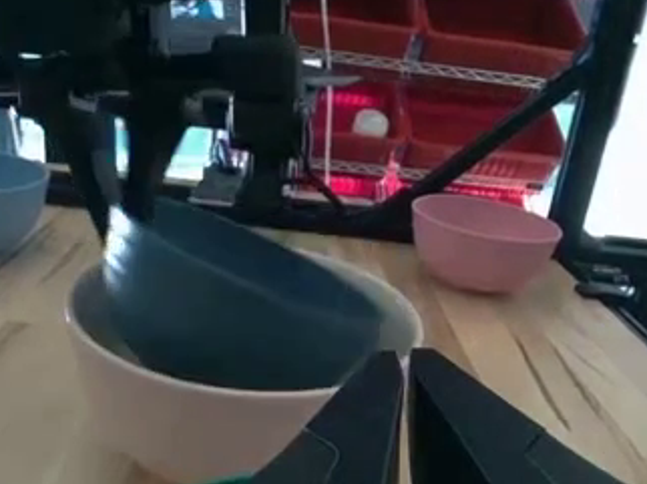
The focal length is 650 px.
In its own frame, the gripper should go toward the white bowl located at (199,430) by 6.8 cm to the left and 9.9 cm down.
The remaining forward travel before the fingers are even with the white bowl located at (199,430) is 13.6 cm.
